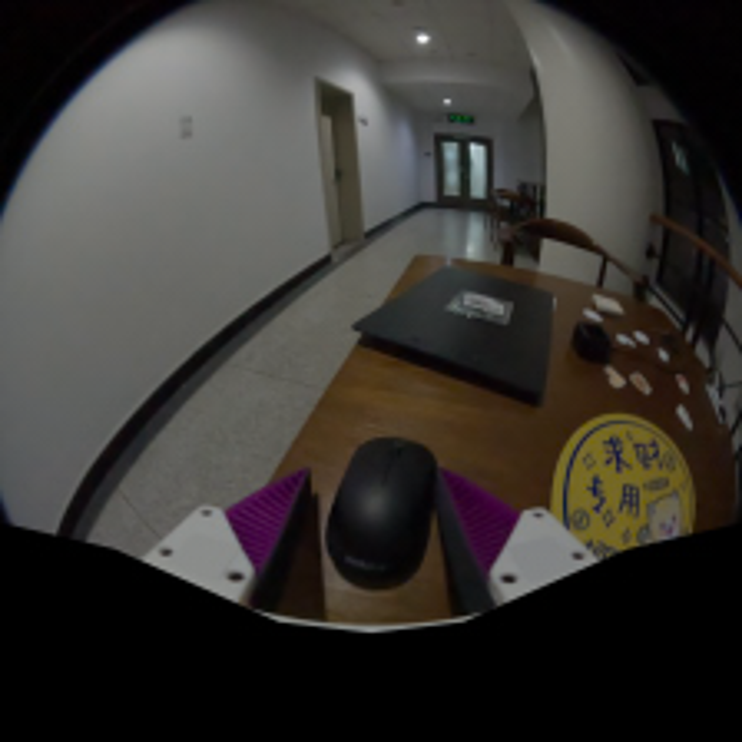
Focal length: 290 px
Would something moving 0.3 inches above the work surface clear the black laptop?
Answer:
No
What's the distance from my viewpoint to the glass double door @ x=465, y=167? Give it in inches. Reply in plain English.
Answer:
In this image, the depth of the glass double door @ x=465, y=167 is roughly 201.3 inches.
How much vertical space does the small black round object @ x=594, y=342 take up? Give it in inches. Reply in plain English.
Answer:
The small black round object @ x=594, y=342 rises 1.3 inches from the work surface.
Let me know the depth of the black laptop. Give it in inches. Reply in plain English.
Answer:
From the look of it, the black laptop is 12.9 inches from the camera.
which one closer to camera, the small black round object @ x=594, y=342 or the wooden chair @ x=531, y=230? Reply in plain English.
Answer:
Between the small black round object @ x=594, y=342 and the wooden chair @ x=531, y=230, the lens is nearest to the small black round object.
